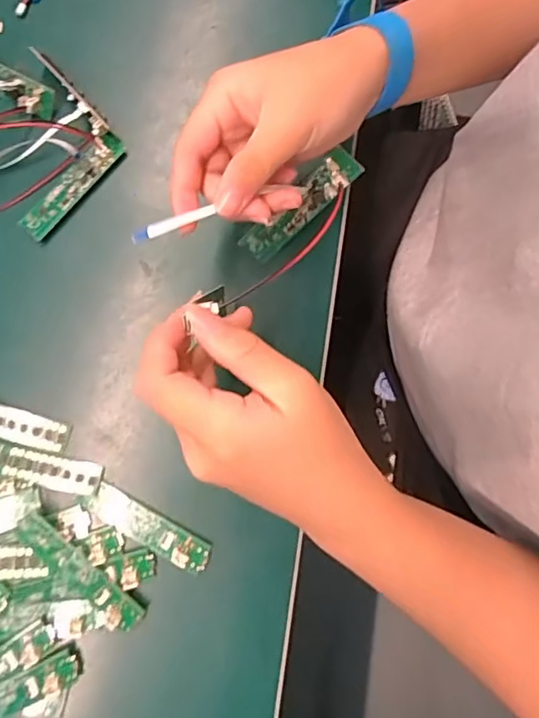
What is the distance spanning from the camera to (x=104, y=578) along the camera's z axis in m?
0.316

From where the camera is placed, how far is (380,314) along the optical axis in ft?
1.567

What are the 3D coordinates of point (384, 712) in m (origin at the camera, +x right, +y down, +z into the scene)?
(0.179, 0.564, 1.042)

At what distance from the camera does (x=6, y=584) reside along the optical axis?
313 millimetres

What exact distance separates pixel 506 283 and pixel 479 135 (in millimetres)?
87

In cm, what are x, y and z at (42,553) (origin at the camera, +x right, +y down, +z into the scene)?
(-12.7, 10.3, 31.2)

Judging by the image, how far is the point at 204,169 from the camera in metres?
0.260

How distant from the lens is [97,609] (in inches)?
12.36

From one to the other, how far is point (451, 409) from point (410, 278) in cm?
10.4

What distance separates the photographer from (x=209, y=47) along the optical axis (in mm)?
347

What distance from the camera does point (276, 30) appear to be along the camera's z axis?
359mm

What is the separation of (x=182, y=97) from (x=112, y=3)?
9.9 cm

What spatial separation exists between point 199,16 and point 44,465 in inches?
12.48

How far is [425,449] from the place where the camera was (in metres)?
0.441

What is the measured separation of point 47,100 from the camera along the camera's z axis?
1.085 feet

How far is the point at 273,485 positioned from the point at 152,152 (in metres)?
0.234

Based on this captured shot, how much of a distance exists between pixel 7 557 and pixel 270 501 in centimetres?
16.7

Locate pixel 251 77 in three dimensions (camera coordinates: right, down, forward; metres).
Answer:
(-0.009, -0.138, 0.247)
